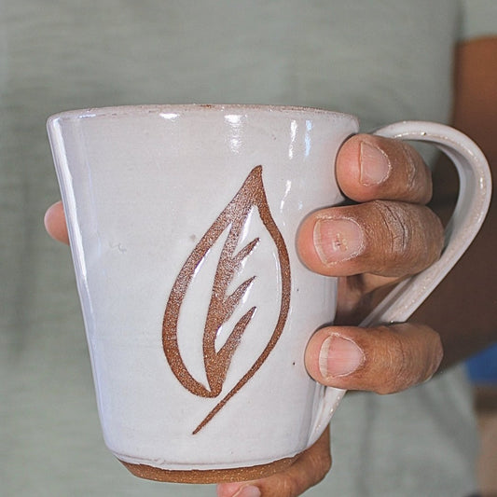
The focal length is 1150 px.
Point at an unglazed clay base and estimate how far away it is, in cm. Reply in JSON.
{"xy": [210, 473], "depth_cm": 31.8}
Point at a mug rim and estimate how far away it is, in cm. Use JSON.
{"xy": [196, 106], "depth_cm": 29.3}
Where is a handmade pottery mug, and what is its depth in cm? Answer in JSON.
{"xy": [215, 273], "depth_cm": 30.3}
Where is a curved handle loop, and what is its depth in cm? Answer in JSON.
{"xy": [453, 233], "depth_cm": 34.6}
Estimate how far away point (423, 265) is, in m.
0.341
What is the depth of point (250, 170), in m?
0.298
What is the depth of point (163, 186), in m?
0.298
